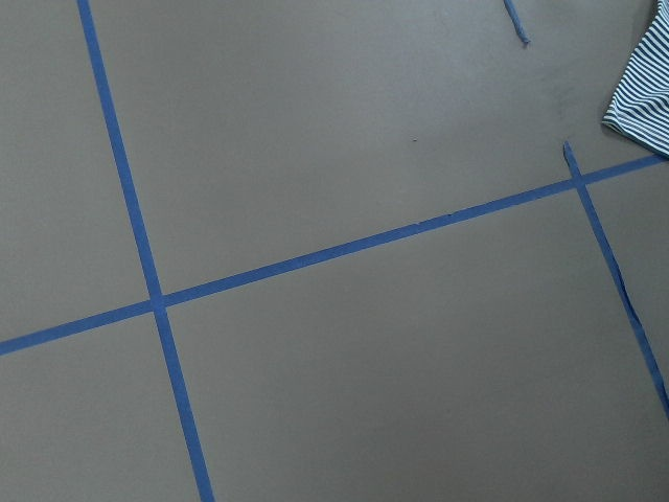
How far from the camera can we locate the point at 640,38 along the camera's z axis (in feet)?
1.664

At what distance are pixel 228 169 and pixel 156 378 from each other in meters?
0.185

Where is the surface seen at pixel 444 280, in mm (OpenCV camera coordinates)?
(98, 24, 433)

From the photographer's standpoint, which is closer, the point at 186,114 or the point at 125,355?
the point at 125,355

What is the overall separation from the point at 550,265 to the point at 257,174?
279mm

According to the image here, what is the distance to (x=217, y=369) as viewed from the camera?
1.303 feet

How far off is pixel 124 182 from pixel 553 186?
0.390 metres

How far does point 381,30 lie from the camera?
472mm

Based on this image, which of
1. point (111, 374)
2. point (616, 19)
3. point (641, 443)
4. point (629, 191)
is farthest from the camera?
point (616, 19)

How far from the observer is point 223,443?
387mm

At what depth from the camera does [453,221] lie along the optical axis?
444mm

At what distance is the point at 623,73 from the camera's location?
1.626 feet

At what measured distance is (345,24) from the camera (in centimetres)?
46.9

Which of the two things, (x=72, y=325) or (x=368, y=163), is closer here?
(x=72, y=325)

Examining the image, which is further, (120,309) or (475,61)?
(475,61)

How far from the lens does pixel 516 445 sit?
0.413 m

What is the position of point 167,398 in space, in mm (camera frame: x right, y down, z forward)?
(-134, 116, 389)

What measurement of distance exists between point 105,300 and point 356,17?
1.141 feet

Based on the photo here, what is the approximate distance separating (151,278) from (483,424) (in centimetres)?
30.5

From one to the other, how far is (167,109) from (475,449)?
39.6 centimetres

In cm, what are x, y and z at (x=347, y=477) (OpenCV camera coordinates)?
(1.0, 18.1, 39.3)

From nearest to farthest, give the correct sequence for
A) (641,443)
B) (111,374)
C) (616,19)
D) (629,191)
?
(111,374) < (641,443) < (629,191) < (616,19)

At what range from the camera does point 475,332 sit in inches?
16.81
